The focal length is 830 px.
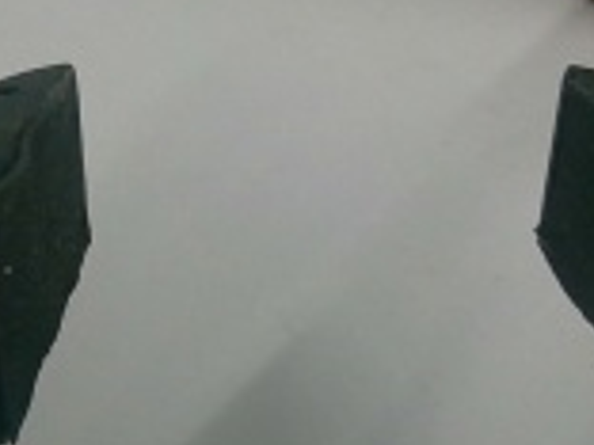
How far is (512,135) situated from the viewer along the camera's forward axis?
0.176 meters

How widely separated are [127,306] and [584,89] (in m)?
0.082

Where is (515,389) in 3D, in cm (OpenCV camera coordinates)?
(3.6, 2.8, 14.2)

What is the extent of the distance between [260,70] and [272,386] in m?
0.073

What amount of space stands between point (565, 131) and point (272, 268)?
6.3 centimetres

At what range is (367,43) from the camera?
187 millimetres

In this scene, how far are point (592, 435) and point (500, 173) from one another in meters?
0.055

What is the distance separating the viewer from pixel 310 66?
181 mm

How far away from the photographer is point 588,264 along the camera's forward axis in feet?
0.330

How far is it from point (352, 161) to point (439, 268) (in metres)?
0.029

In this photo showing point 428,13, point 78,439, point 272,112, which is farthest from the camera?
point 428,13

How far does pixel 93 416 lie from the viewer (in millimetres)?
131

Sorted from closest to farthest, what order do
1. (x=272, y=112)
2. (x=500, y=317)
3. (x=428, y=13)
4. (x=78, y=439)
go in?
(x=78, y=439), (x=500, y=317), (x=272, y=112), (x=428, y=13)

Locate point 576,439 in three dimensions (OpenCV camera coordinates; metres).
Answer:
(0.045, 0.035, 0.138)

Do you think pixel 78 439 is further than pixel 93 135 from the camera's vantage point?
No

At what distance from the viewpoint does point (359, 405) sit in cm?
13.7

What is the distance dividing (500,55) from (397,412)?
9.2cm

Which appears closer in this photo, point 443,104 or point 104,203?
point 104,203

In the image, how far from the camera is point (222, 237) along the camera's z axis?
0.152 m

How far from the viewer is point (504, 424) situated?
0.138 meters

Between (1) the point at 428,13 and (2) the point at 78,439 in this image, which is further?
(1) the point at 428,13

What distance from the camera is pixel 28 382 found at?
88mm

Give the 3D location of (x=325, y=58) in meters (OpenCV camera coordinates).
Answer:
(0.006, -0.037, 0.183)
